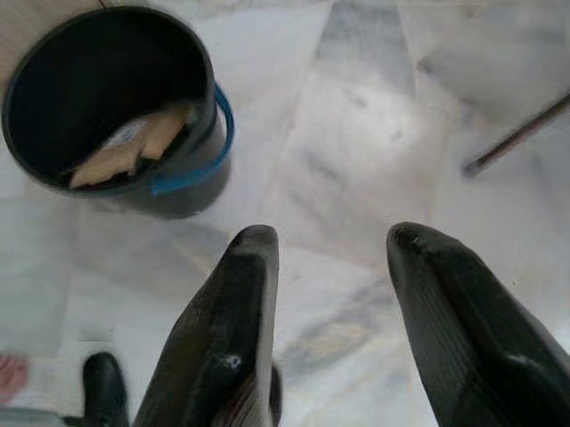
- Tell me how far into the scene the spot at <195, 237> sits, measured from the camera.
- 70.5 cm
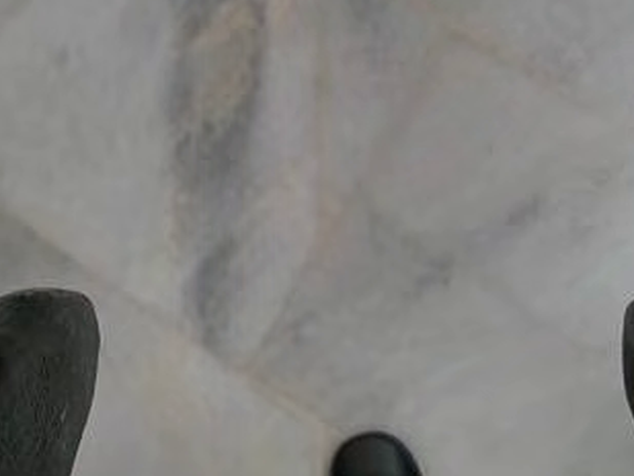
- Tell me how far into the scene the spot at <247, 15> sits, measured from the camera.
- 67.2 cm
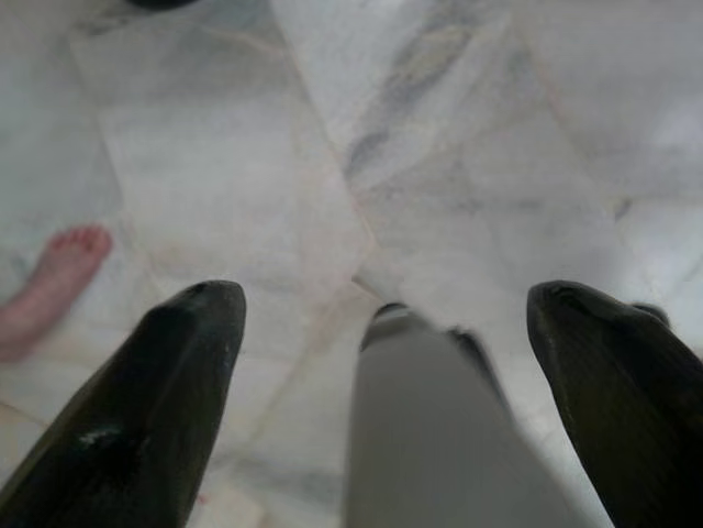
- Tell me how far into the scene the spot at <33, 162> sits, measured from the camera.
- 74.3 cm
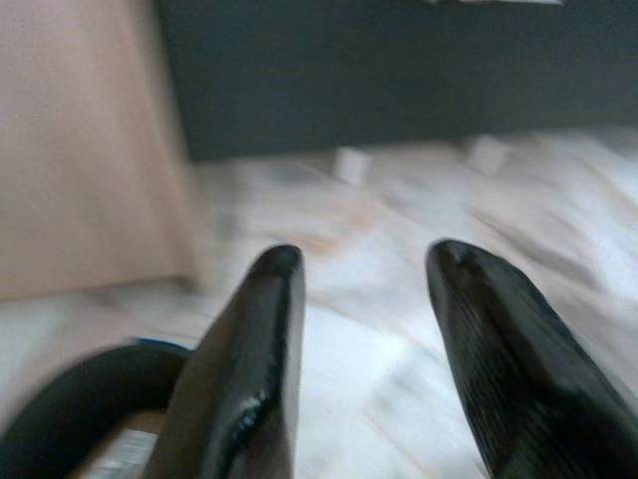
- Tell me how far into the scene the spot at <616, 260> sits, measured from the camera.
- 101.4 cm
